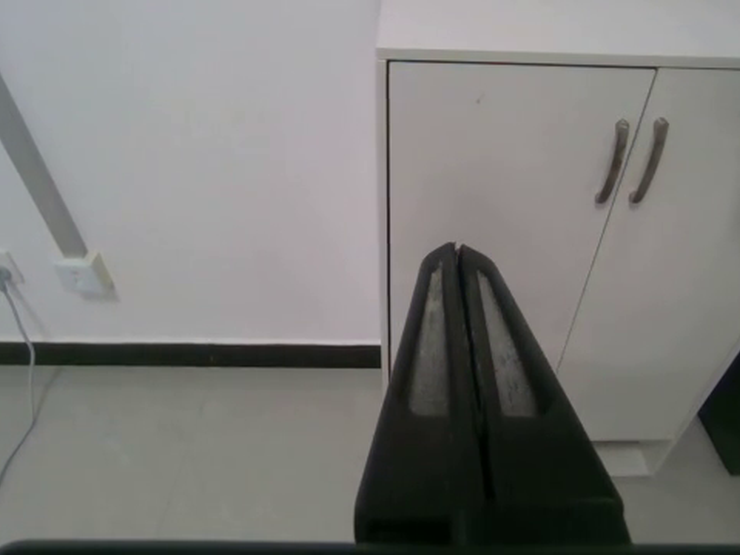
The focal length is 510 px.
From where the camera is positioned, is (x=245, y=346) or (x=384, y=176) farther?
(x=245, y=346)

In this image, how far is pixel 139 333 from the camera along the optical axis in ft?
3.627

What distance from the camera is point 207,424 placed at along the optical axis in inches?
41.20

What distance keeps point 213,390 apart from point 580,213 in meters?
0.855

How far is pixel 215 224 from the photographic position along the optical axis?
91.2 centimetres

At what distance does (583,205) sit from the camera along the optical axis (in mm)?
526

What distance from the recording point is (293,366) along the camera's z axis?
1.133 meters

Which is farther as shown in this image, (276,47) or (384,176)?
(276,47)

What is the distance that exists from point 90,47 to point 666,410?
39.75 inches

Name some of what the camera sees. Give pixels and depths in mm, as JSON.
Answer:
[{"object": "cabinet", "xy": [511, 184], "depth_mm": 509}]

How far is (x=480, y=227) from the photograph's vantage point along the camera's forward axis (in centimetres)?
54.6

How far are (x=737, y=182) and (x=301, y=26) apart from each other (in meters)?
0.570

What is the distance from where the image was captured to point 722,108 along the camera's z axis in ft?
1.490

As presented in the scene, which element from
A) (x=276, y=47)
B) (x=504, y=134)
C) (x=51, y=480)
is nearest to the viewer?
(x=504, y=134)

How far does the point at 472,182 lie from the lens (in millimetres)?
508

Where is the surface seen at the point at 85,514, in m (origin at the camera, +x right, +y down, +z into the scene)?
(-0.499, 0.418, 0.932)

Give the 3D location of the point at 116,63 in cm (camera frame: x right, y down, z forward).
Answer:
(-35.4, -29.9, 74.7)

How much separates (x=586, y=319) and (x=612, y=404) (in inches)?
8.32
